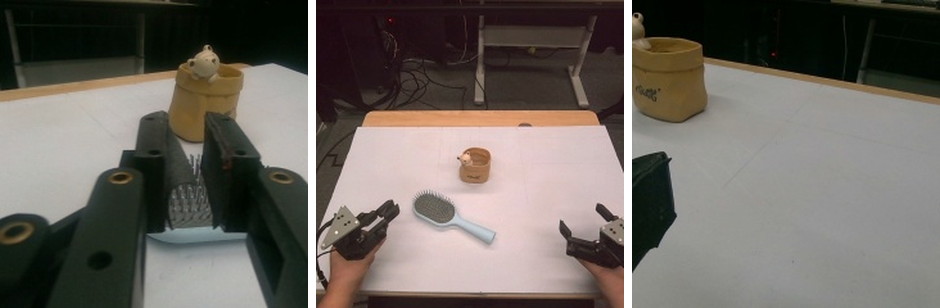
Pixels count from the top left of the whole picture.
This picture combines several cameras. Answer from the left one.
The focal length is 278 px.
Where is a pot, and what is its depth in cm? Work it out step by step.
Position in the image: (207, 101)
Edge pixels: (195, 141), (215, 53)
Apparent size = sqrt((215 - 195)**2 + (141 - 53)**2) = 90 px
True size ~ 9.8 cm
Depth = focal length * true size / apparent size = 278 * 9.8 / 90 = 30.3 cm
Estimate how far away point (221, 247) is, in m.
0.202
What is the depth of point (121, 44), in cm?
182.8
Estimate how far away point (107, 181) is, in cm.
7.5
